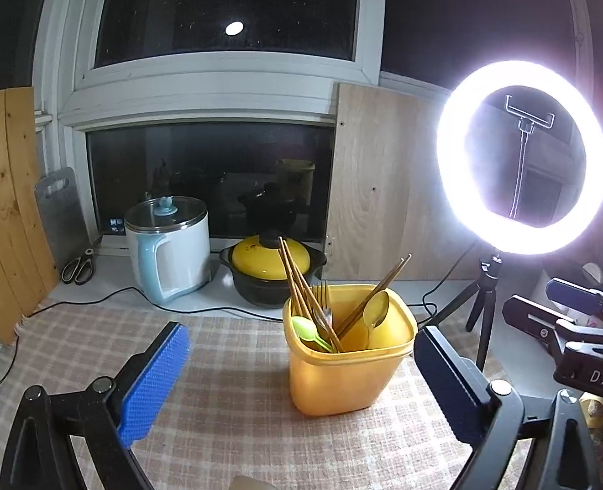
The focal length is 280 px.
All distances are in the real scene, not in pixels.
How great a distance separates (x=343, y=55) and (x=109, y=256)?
722 mm

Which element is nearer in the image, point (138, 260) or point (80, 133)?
point (138, 260)

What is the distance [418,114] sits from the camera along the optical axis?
50.2 centimetres

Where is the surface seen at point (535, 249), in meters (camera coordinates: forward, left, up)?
(0.290, -0.325, -0.004)

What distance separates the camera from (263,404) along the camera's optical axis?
1.073 ft

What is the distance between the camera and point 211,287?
541mm

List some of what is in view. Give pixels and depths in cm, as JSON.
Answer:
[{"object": "checked worktop", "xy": [229, 416], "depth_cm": 30.3}]

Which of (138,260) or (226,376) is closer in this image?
(226,376)

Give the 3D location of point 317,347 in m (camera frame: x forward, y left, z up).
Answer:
(0.323, -0.019, -0.124)

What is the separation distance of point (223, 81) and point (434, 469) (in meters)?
0.714

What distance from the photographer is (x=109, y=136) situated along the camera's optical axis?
21.02 inches

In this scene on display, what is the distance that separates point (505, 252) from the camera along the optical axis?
325 mm

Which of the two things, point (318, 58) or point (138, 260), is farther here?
point (318, 58)

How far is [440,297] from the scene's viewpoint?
0.585 metres

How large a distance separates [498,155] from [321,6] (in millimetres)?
536

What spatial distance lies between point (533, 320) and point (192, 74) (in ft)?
2.022

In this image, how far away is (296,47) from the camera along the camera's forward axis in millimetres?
470

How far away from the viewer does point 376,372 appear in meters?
0.273
